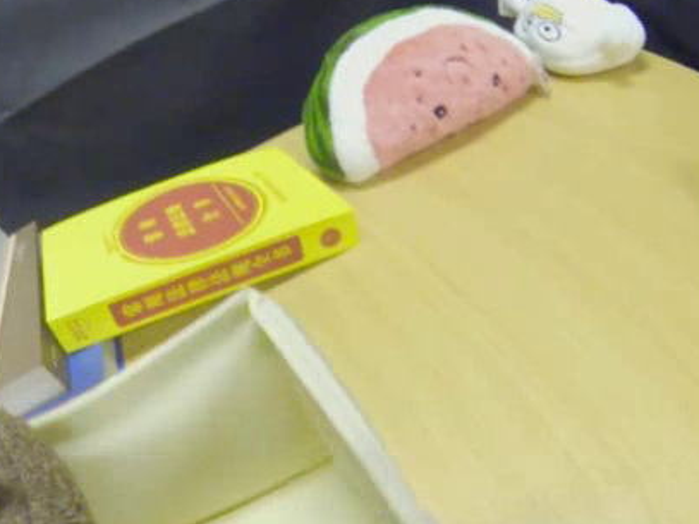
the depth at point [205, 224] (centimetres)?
47.0 cm
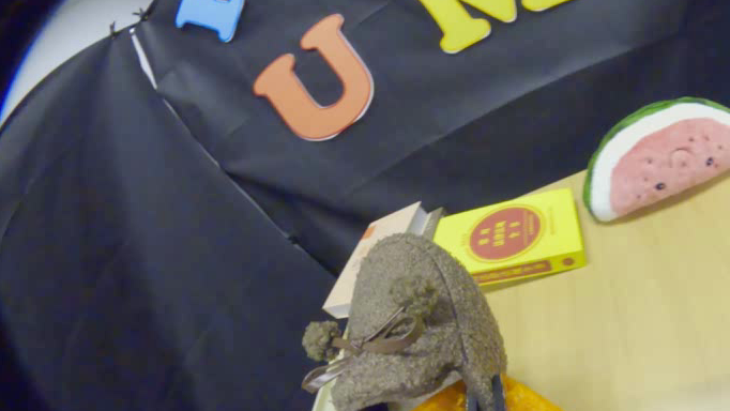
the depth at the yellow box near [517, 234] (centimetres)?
50.9 cm
